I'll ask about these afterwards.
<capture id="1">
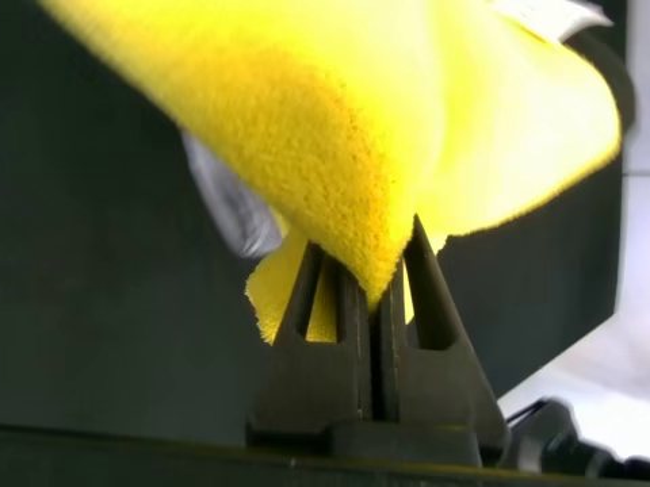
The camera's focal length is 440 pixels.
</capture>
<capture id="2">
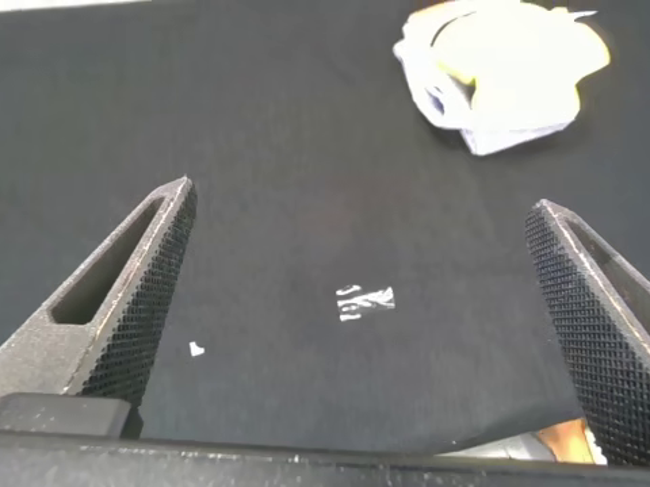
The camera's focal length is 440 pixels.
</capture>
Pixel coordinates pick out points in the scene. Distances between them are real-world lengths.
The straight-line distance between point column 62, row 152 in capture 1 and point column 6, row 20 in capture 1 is 76 millimeters.
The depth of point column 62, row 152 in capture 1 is 266 millimeters.
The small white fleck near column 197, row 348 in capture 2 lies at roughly 422 millimeters from the camera.
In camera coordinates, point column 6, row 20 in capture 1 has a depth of 240 millimeters.
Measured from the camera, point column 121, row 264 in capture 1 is 294 millimeters away.
